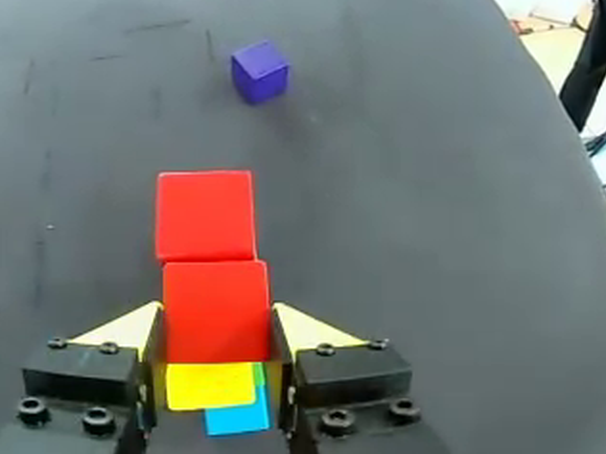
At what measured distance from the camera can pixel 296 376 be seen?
8.2 centimetres

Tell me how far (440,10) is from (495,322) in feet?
1.023

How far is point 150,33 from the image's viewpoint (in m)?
0.308

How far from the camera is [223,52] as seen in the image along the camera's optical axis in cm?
30.8

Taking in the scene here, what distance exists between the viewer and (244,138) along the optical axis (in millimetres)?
279

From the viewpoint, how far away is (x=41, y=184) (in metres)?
0.242

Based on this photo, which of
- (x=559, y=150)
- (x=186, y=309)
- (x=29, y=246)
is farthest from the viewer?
(x=559, y=150)

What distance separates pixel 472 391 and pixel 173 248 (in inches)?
8.62

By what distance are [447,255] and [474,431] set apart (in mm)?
123

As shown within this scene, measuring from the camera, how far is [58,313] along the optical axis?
21.5 cm

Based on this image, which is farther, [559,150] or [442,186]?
[559,150]

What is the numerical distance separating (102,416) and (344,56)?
1.063 feet

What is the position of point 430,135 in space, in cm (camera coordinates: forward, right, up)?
(30.3, 10.3, 6.8)

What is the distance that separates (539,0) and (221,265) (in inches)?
87.78

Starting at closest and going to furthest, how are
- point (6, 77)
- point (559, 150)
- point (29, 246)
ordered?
point (29, 246) < point (6, 77) < point (559, 150)

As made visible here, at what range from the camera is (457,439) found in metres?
0.222

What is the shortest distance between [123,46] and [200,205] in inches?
10.13

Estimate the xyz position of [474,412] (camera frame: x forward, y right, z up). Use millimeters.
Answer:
(230, 117, -124)

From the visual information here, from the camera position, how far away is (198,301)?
0.110 m

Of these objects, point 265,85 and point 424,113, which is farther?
point 424,113

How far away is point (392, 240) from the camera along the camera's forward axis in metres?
0.266

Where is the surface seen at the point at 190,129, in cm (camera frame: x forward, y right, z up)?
(27.6, -8.0, 7.0)

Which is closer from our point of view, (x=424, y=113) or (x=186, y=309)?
(x=186, y=309)
